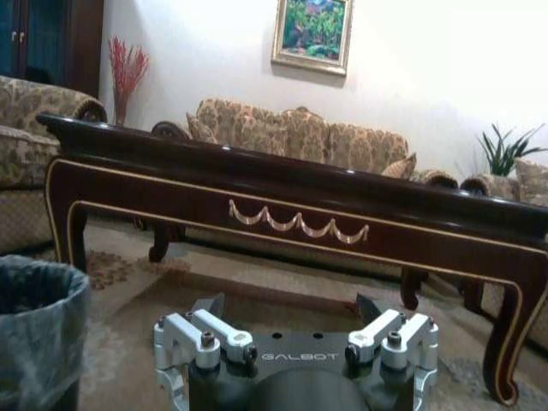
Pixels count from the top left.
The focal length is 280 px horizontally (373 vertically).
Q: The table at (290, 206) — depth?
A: Depth: 0.89 meters.
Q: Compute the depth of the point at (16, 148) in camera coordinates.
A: That's 1.13 meters.
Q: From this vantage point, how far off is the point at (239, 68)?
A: Roughly 2.85 meters from the viewpoint.
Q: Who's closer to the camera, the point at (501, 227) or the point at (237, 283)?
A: The point at (501, 227) is closer.
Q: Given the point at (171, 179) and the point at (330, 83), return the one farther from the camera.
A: The point at (330, 83) is the farther one.
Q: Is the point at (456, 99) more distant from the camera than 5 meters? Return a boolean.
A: False
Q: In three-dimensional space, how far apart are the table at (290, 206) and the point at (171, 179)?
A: Around 0.39 meters, point to point.
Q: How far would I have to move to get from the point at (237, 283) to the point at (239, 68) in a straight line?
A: Around 1.94 meters, point to point.
